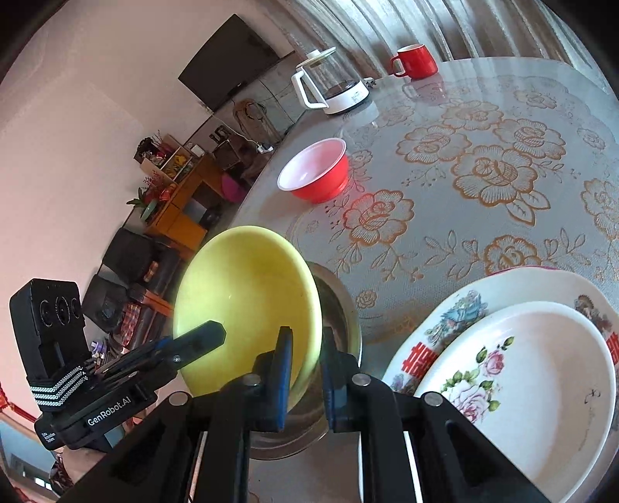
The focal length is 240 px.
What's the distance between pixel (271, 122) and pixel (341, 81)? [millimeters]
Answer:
1829 mm
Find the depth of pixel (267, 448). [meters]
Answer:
0.130 m
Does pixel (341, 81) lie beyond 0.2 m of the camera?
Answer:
Yes
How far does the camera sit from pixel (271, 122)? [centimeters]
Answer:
193.9 cm
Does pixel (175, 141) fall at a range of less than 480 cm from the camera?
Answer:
Yes
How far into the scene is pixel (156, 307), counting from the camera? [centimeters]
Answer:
207.3 cm
